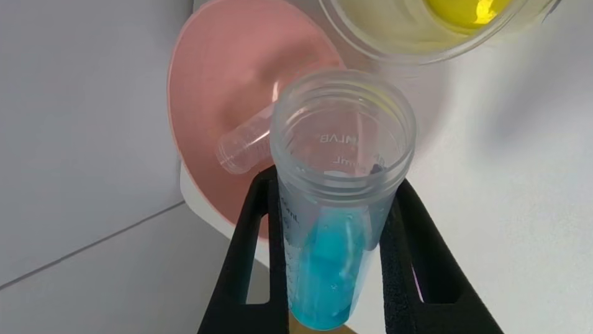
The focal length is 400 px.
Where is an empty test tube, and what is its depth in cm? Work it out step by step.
Location: (246, 146)
Edges: (240, 124), (264, 160)
Size in the image = √((264 - 240)² + (160 - 124)²) = 43 px
Real size ≈ 3.3 cm
Distance from the camera = focal length × real size / size in the image = 400 × 3.3 / 43 = 30.7 cm
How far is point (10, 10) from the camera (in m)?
0.228
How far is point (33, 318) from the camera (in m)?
0.354
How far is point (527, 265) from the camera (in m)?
0.253
